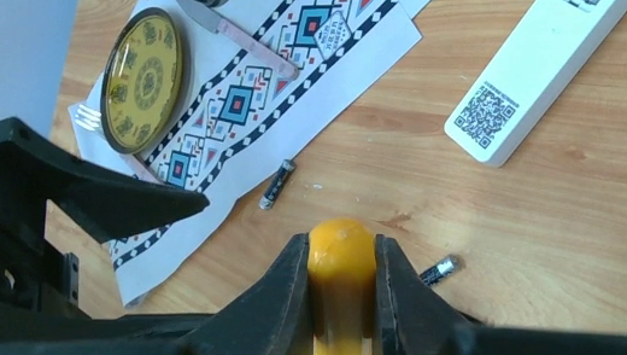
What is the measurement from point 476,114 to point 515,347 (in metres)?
0.253

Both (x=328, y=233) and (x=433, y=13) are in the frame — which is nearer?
(x=328, y=233)

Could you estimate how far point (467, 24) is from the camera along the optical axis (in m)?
0.307

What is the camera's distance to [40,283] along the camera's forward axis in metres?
0.270

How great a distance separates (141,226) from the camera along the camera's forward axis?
1.108 feet

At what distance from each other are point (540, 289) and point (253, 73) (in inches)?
11.20

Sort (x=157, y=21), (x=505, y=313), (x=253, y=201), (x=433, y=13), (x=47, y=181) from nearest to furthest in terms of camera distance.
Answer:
(x=505, y=313)
(x=47, y=181)
(x=433, y=13)
(x=253, y=201)
(x=157, y=21)

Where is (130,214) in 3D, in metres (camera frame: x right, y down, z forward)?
(-0.113, 0.023, 0.327)

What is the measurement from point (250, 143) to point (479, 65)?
199mm

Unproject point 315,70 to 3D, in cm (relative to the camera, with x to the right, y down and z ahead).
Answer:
(0.2, -7.9, 38.8)

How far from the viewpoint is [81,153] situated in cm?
61.0

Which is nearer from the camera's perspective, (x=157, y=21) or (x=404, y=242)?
(x=404, y=242)

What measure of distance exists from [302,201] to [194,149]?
147mm

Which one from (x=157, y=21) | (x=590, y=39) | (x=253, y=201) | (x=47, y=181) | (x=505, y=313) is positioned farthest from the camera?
(x=157, y=21)

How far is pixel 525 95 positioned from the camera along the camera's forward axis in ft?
0.836

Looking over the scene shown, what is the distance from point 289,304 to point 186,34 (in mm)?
464

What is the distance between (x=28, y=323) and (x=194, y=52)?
0.332 metres

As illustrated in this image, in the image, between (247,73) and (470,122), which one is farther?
(247,73)

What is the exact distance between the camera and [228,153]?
436 mm

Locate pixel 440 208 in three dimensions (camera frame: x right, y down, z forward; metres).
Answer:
(0.075, 0.018, 0.302)

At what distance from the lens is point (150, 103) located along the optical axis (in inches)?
21.15

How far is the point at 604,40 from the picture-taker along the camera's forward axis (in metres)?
0.250

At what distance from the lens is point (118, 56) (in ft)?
1.890
